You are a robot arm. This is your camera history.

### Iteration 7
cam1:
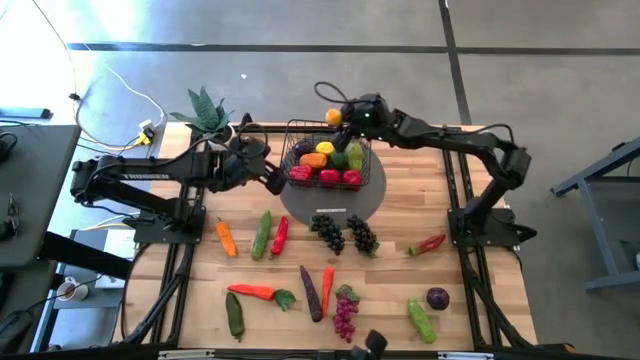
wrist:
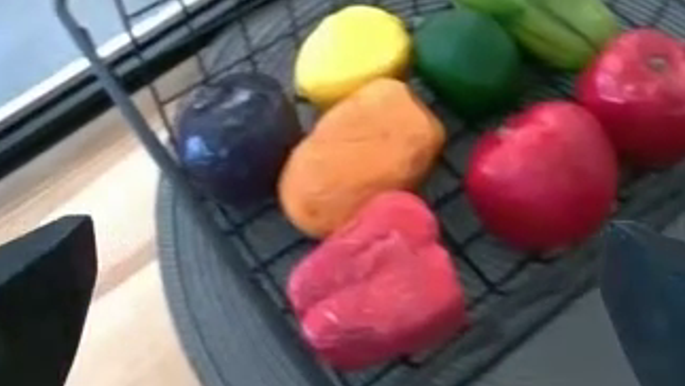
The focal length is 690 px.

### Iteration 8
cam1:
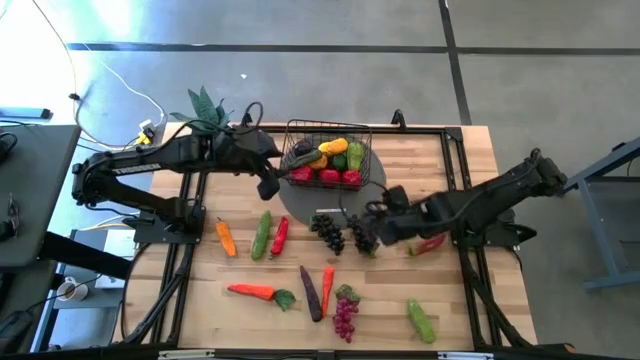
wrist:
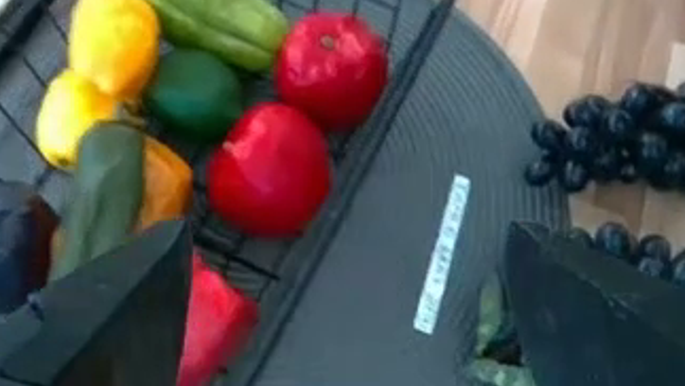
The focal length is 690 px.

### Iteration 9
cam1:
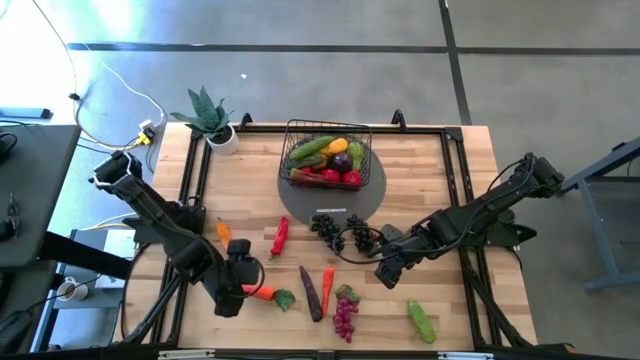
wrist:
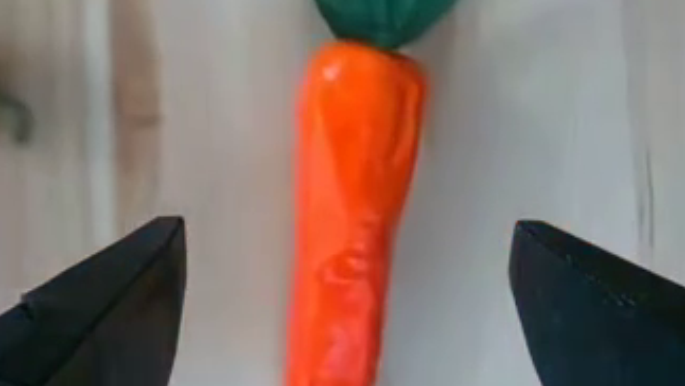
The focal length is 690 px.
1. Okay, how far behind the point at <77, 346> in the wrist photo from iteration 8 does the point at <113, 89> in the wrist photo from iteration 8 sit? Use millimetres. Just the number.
291
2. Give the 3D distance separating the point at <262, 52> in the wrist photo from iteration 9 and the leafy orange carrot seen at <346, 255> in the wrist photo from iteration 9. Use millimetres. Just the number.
74
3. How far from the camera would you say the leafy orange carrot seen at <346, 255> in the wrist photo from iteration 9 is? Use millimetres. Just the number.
202
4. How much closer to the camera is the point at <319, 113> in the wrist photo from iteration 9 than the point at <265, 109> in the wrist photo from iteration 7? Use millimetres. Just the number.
126
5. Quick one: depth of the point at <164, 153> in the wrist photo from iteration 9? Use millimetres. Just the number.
222
